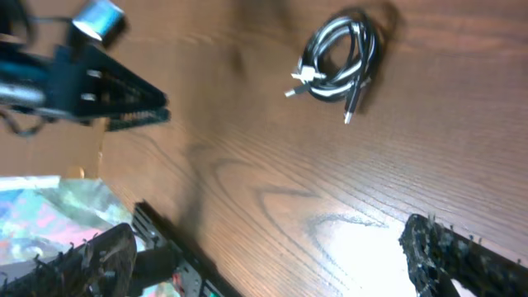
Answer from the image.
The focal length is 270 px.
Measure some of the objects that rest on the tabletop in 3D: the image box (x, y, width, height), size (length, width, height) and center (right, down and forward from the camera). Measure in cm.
- coiled black cable: [285, 8, 97, 116], [11.7, 8.6, 3.9], [8.4, -10.1, 29.9] cm

